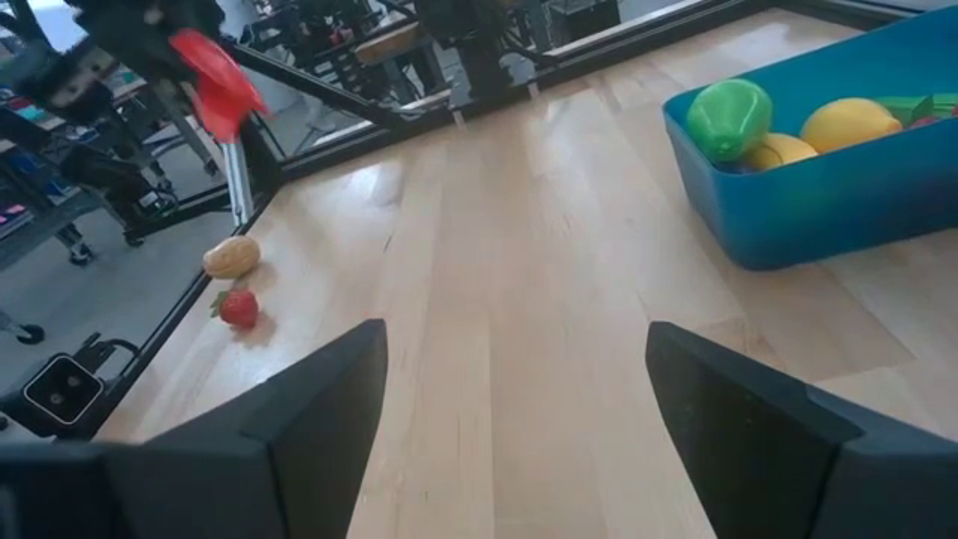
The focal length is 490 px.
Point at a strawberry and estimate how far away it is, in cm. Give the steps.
Position in the image: (234, 306)
Opposite edges: (213, 309), (258, 309)
Apparent size = 258 - 213 = 45 px
Real size ~ 4.1 cm
Depth = focal length * real size / apparent size = 490 * 4.1 / 45 = 44.6 cm
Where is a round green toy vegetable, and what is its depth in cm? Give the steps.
Position in the image: (729, 111)
Opposite edges: (706, 87), (752, 146)
Apparent size = sqrt((752 - 706)**2 + (146 - 87)**2) = 75 px
Real size ~ 4.8 cm
Depth = focal length * real size / apparent size = 490 * 4.8 / 75 = 31.4 cm
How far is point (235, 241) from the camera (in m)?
0.513
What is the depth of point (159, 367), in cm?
42.9
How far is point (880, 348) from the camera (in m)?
0.211
